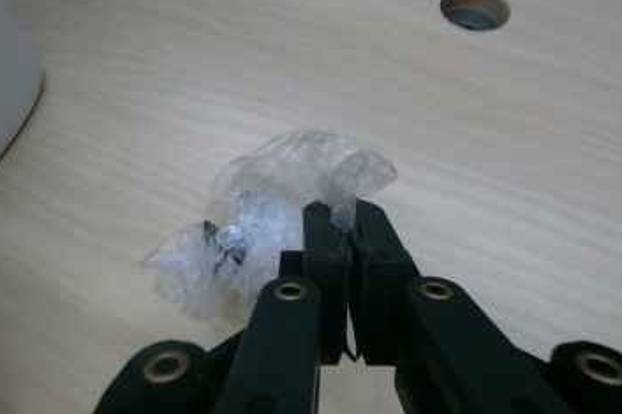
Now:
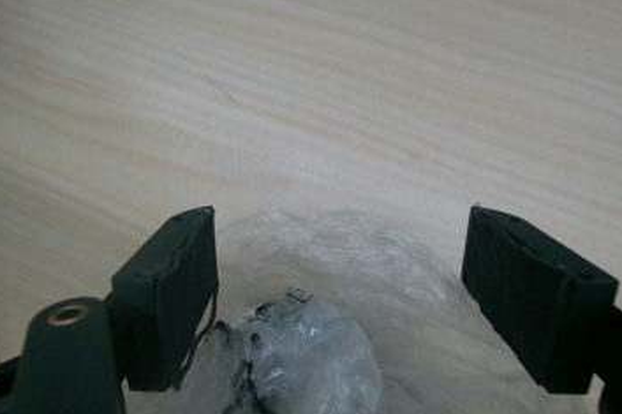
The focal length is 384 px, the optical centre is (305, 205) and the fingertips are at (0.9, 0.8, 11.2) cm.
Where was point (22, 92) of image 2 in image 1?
[49, 204]
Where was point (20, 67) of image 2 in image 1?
[49, 182]
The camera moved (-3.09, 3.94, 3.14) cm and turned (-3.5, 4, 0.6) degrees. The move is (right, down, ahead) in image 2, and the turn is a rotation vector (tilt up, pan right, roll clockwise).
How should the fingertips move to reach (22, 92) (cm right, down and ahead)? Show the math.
Same point in image 1: (49, 204)
Lens distortion: small
Without the rotation = (49, 204) rotated by (3.5, -4, -0.6) degrees = (8, 183)
Parallax in y = 183 - 92 = 91 px
Pixels from centre = 183 - 205 = -22 px
Depth = (focal length * move down - pixels from centre * move ahead) / parallax = (384 * 3.94 - (-22) * 3.14) / 91 = (1512.96 - (-69.08)) / 91 = 1582.04 / 91 = 17.4 cm
Right of the camera ≈ -13.0 cm
Down from the camera ≈ -5.2 cm
Offset = (right, down, depth) - fingertips = (-13.0, -5.2, 17.4) - (0.9, 0.8, 11.2) = (-13.9, -6.0, 6.2) cm
Would the fingertips close on that exact spot? no
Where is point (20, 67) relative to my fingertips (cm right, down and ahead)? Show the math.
Same point in image 1: (49, 182)
Lens distortion: small
Without the rotation = (49, 182) rotated by (3.5, -4, -0.6) degrees = (6, 160)
Parallax in y = 160 - 67 = 93 px
Pixels from centre = 160 - 205 = -45 px
Depth = (focal length * move down - pixels from centre * move ahead) / parallax = (384 * 3.94 - (-45) * 3.14) / 93 = (1512.96 - (-141.3)) / 93 = 1654.26 / 93 = 17.8 cm
Right of the camera ≈ -13.4 cm
Down from the camera ≈ -6.4 cm
Offset = (right, down, depth) - fingertips = (-13.4, -6.4, 17.8) - (0.9, 0.8, 11.2) = (-14.3, -7.2, 6.6) cm
Would the fingertips close on that exact spot? no
